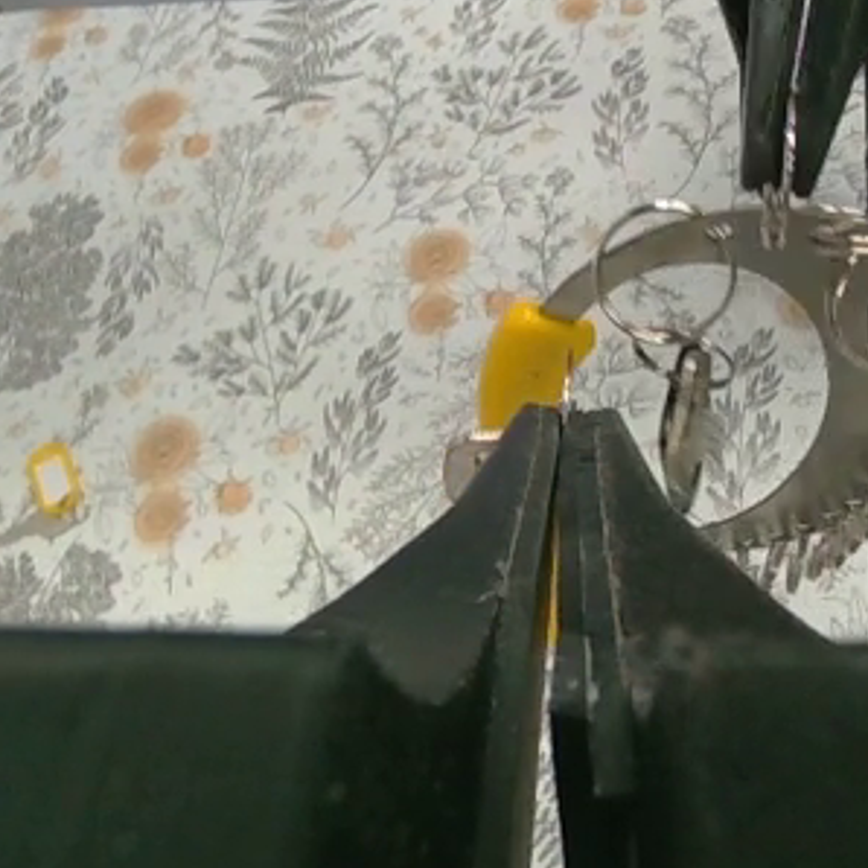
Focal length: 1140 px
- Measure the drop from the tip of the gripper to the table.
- The drop is 36.2 centimeters.
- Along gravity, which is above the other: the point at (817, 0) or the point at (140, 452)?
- The point at (817, 0) is higher.
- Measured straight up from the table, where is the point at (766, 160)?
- Its height is 36.4 centimeters.
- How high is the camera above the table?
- The camera is at 48.9 centimeters.
